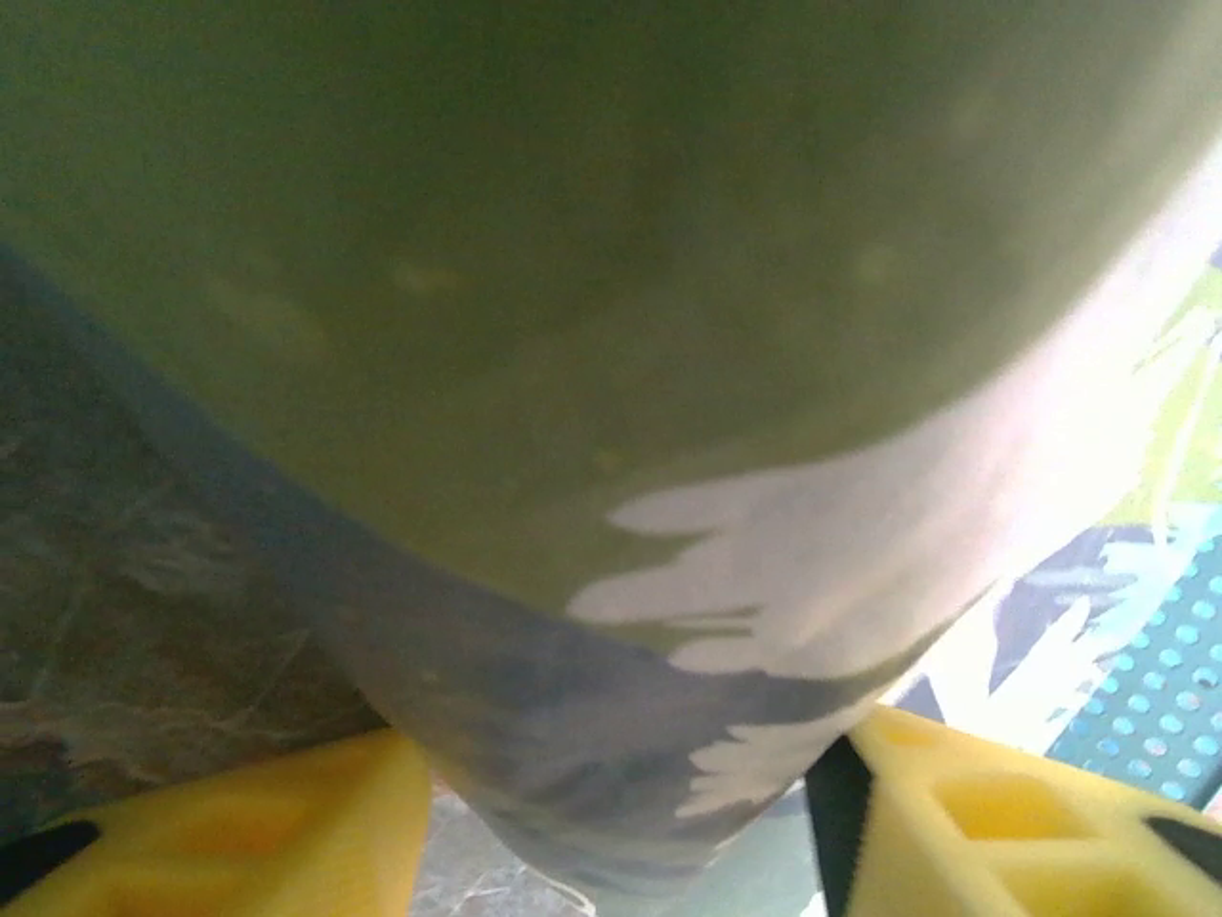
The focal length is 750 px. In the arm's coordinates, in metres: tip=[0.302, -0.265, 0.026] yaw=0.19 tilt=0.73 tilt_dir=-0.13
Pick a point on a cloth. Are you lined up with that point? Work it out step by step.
Cloth: at (611, 726)
Going straight down, the gripper lands at: (611, 738)
Error right in the picture ≈ -0.009 m
Error up in the picture ≈ 0.026 m
Picture right, in the arm's axes = (cos(yaw), sin(yaw)) = (cos(0.19), sin(0.19)) = (0.982, 0.189)
Picture up, in the arm's axes = (-sin(yaw), cos(yaw)) = (-0.189, 0.982)
Move = error right × picture right + error up × picture up = -0.009 × (0.982, 0.189) + 0.026 × (-0.189, 0.982) = (-0.014, 0.024) m
Target = tip + move = (0.302, -0.265) + (-0.014, 0.024) = (0.288, -0.241) m
Length of the move = √((-0.014)² + 0.024²) = 0.028 m
Lined up (within 0.02 m)? 0.028 ≥ 0.02, so no
